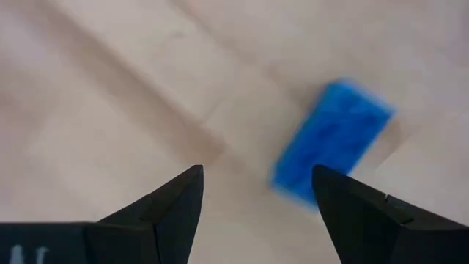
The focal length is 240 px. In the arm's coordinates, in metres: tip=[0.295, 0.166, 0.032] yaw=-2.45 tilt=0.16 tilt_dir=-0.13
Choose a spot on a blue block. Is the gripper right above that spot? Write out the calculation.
Blue block: pixel (333, 143)
Spot straight below the gripper: (258, 152)
Offset right in the picture ≈ 0.037 m
Offset up in the picture ≈ 0.011 m
Picture right, in the arm's axes = (cos(yaw), sin(yaw)) = (cos(-2.45), sin(-2.45)) = (-0.770, -0.638)
Picture up, in the arm's axes = (-sin(yaw), cos(yaw)) = (0.638, -0.770)
Move = offset right × picture right + offset up × picture up = 0.037 × (-0.770, -0.638) + 0.011 × (0.638, -0.770) = (-0.021, -0.032) m
New position = tip + move = (0.295, 0.166) + (-0.021, -0.032) = (0.274, 0.134) m
Distance to move = √((-0.021)² + (-0.032)²) = 0.038 m
Lined up (within 0.02 m)? 0.038 ≥ 0.02, so no
